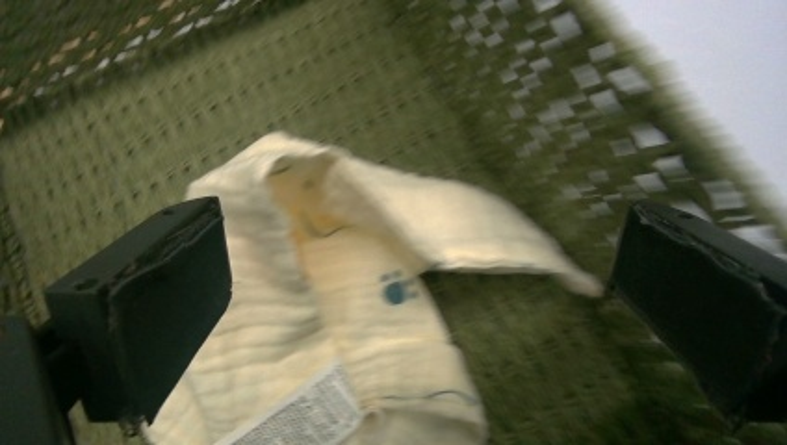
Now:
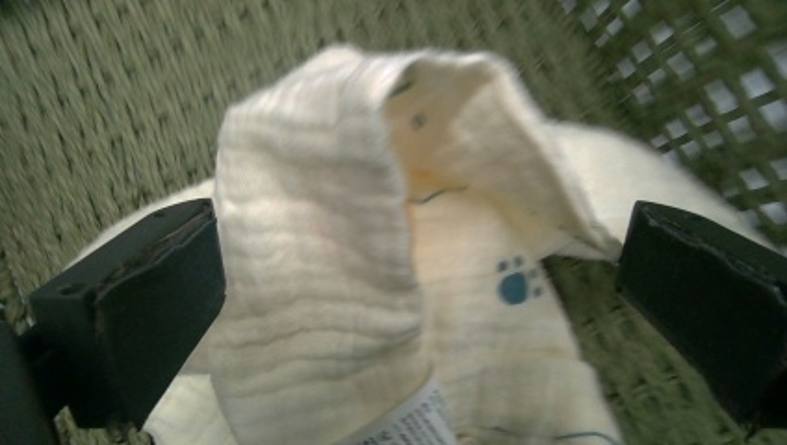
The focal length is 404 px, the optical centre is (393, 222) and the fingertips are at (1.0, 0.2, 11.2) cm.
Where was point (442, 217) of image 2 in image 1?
[340, 245]
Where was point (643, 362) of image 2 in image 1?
[510, 348]
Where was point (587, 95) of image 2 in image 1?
[462, 153]
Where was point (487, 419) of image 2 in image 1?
[383, 390]
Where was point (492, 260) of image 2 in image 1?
[376, 273]
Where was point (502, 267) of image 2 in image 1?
[384, 278]
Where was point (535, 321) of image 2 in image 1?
[413, 316]
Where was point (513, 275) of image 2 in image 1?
[393, 283]
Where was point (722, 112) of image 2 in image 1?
[528, 164]
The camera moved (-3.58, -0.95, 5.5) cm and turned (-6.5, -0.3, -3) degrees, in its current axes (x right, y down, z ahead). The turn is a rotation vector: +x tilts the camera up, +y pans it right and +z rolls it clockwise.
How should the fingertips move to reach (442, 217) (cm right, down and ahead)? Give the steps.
In image 1: (340, 245)
Lens distortion: small
Corrected for the turn = (340, 245) rotated by (6.5, 0.3, 3) degrees = (342, 196)
Disparity in x = 342 − 442 = -100 px
Pixels from centre = 342 − 393 = -51 px
Depth = (focal length × move right − pixels from centre × move ahead) / disparity = (404 × (-3.58) − (-51) × 5.5) / (-100) = (-1446.32 − (-280.5)) / (-100) = -1165.82 / (-100) = 11.7 cm
Right of the camera = (x − centre x) × depth / focal length = (442 − 393) × 11.7 / 404 = 1.4 cm
Down from the camera = (y − centre y) × depth / focal length = (217 − 222) × 11.7 / 404 = -0.1 cm
From the fingertips = (right, down, depth) − fingertips = (1.4, -0.1, 11.7) − (1.0, 0.2, 11.2) = (0.4, -0.3, 0.5) cm
Between the fingers? maybe
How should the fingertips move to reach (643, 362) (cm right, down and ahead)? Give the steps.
In image 1: (510, 348)
Lens distortion: small
Corrected for the turn = (510, 348) rotated by (6.5, 0.3, 3) degrees = (503, 305)
Disparity in x = 503 − 643 = -140 px
Pixels from centre = 503 − 393 = 110 px
Depth = (focal length × move right − pixels from centre × move ahead) / disparity = (404 × (-3.58) − 110 × 5.5) / (-140) = (-1446.32 − 605) / (-140) = -2051.32 / (-140) = 14.7 cm
Right of the camera = (x − centre x) × depth / focal length = (643 − 393) × 14.7 / 404 = 9.1 cm
Down from the camera = (y − centre y) × depth / focal length = (362 − 222) × 14.7 / 404 = 5.1 cm
From the fingertips = (right, down, depth) − fingertips = (9.1, 5.1, 14.7) − (1.0, 0.2, 11.2) = (8.1, 4.9, 3.5) cm
Between the fingers? no
